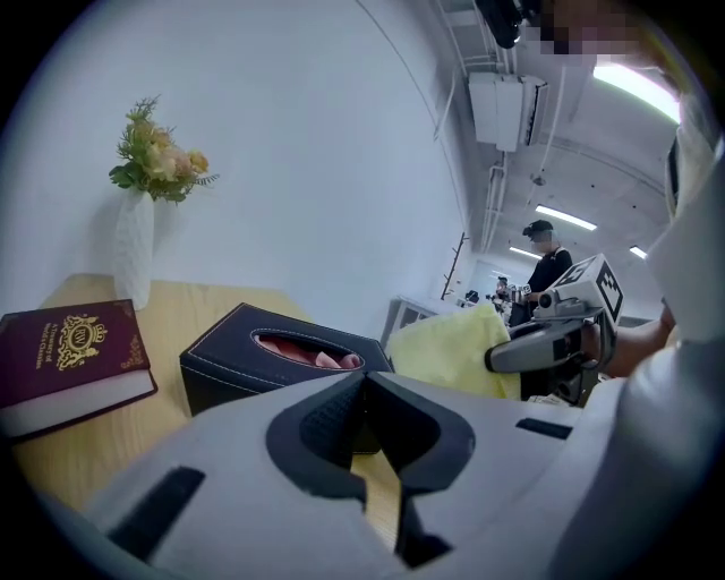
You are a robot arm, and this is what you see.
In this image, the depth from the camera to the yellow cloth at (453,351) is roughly 14 cm.
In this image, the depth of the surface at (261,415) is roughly 5 cm.
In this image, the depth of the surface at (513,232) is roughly 307 cm.
